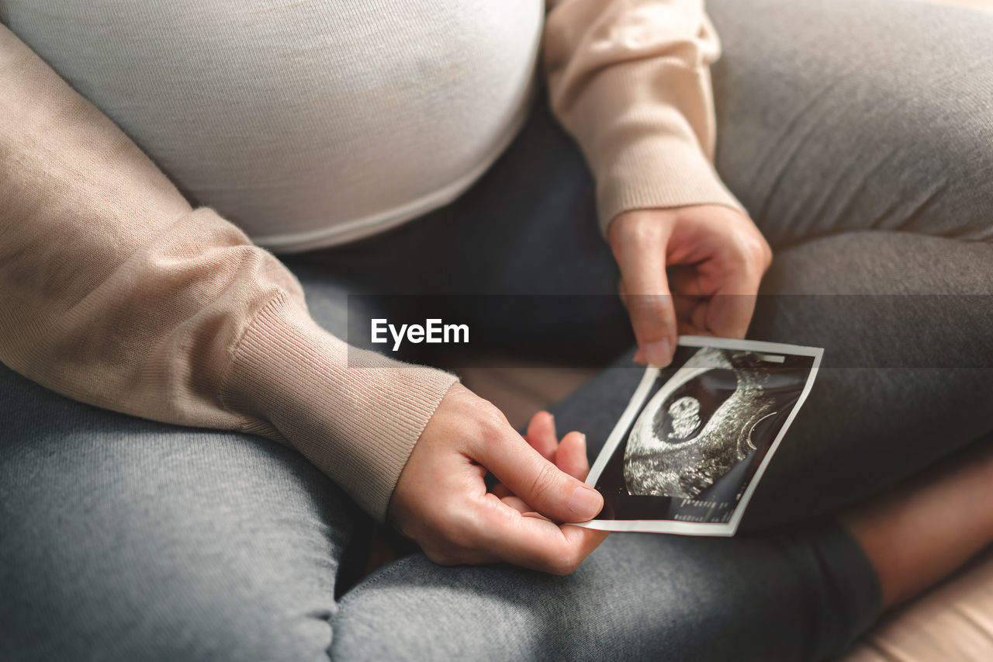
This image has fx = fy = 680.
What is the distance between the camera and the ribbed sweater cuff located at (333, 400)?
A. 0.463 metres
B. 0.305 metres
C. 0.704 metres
B. 0.305 metres
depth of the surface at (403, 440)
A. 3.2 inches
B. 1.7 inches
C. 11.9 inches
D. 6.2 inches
C. 11.9 inches
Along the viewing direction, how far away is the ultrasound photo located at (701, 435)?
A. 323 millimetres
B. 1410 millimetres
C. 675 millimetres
A. 323 millimetres
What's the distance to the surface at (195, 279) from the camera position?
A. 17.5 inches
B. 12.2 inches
B. 12.2 inches
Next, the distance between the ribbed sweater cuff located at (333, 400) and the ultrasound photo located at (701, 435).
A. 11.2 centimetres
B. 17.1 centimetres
B. 17.1 centimetres
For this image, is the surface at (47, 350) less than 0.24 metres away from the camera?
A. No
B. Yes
A. No
